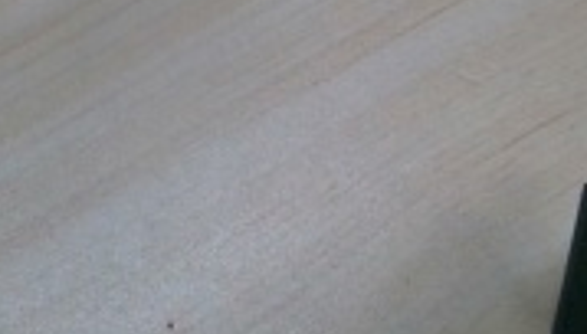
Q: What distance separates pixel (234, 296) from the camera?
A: I'd say 12.1 cm.
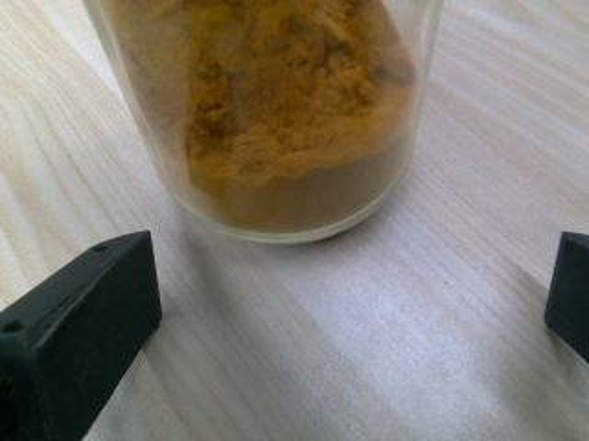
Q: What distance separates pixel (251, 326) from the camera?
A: I'd say 12.0 cm.
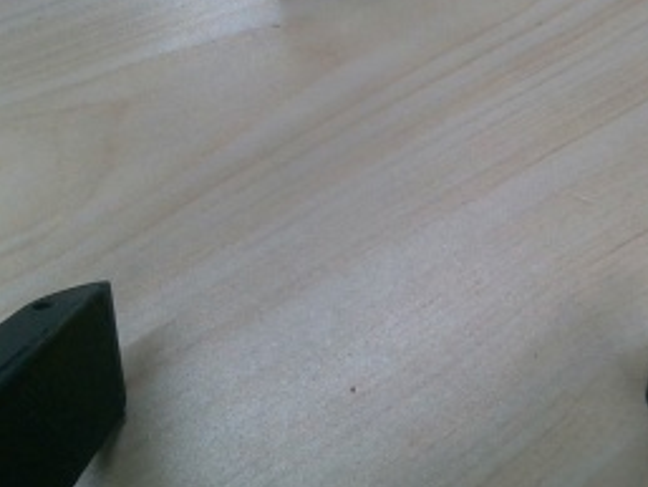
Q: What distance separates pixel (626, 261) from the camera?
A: I'd say 13.2 cm.
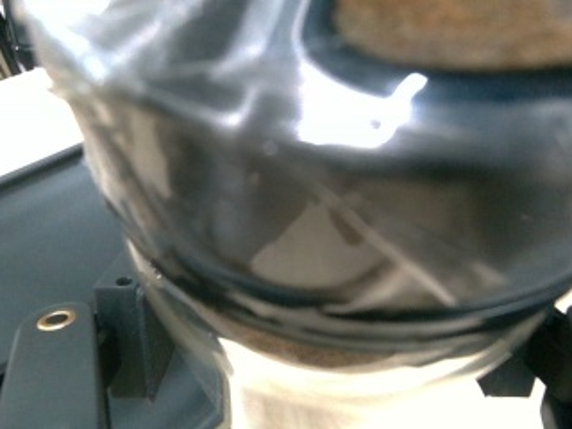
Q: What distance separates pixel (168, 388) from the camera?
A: I'd say 18.4 cm.
